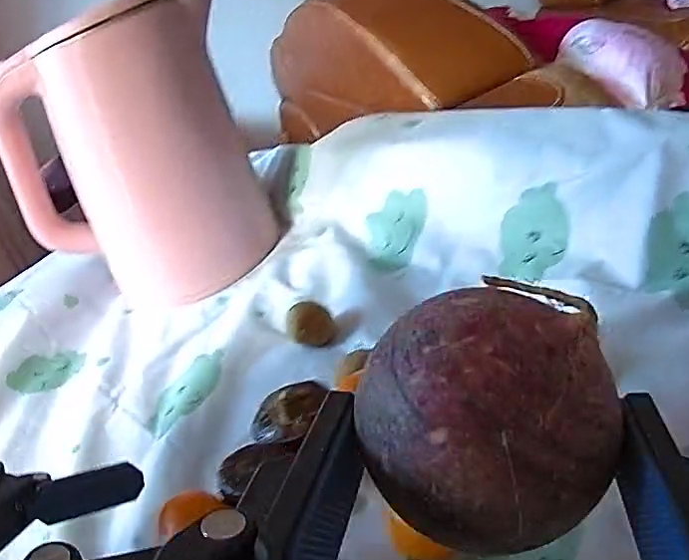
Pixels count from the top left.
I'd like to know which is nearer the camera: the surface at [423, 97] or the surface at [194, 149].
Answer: surface at [194, 149]
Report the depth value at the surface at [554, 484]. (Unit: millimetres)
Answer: 89
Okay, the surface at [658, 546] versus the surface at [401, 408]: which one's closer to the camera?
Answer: surface at [658, 546]
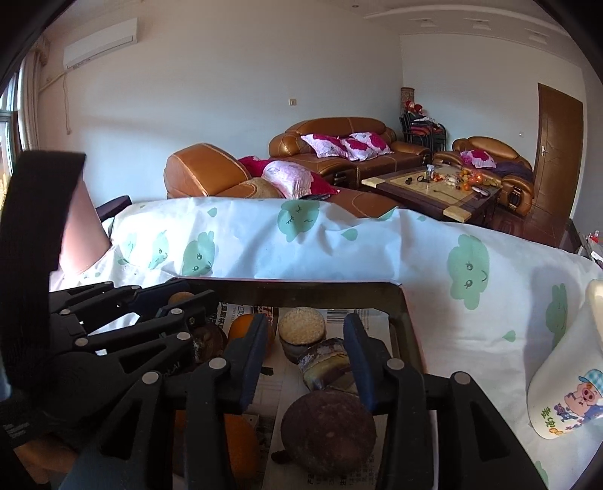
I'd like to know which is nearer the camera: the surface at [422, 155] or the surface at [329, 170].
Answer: surface at [329, 170]
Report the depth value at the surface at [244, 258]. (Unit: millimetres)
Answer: 234
